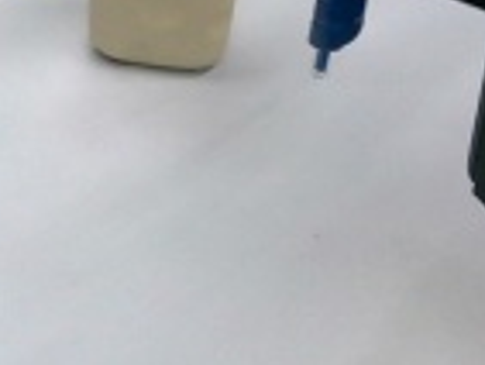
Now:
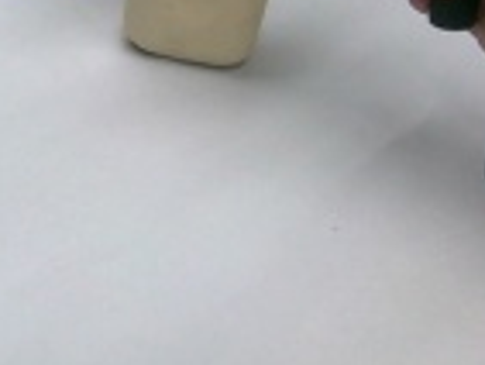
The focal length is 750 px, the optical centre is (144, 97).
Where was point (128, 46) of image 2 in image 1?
[95, 54]
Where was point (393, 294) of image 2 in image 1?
[379, 302]
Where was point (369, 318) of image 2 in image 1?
[353, 330]
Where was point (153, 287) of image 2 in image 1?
[121, 312]
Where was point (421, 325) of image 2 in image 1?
[409, 334]
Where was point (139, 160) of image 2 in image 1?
[107, 175]
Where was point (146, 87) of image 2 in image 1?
[114, 97]
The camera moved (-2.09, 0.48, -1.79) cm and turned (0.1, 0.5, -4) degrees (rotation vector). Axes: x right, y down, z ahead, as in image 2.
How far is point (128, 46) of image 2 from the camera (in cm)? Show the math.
Match in image 1: (95, 54)
Lens distortion: small
With the camera's turn undone = (95, 54) rotated by (-0.1, -0.5, 4) degrees = (92, 52)
Disparity in x = 92 − 128 = -36 px
Pixels from centre = 92 − 144 = -52 px
Depth = (focal length × move right − pixels from centre × move ahead) / disparity = (750 × (-2.09) − (-52) × (-1.79)) / (-36) = (-1567.5 − 93.08) / (-36) = -1660.58 / (-36) = 46.1 cm
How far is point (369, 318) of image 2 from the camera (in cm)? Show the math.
Match in image 1: (353, 330)
Lens distortion: small
With the camera's turn undone = (353, 330) rotated by (-0.1, -0.5, 4) degrees = (329, 345)
Disparity in x = 329 − 369 = -40 px
Pixels from centre = 329 − 144 = 185 px
Depth = (focal length × move right − pixels from centre × move ahead) / disparity = (750 × (-2.09) − 185 × (-1.79)) / (-40) = (-1567.5 − (-331.15)) / (-40) = -1236.35 / (-40) = 30.9 cm
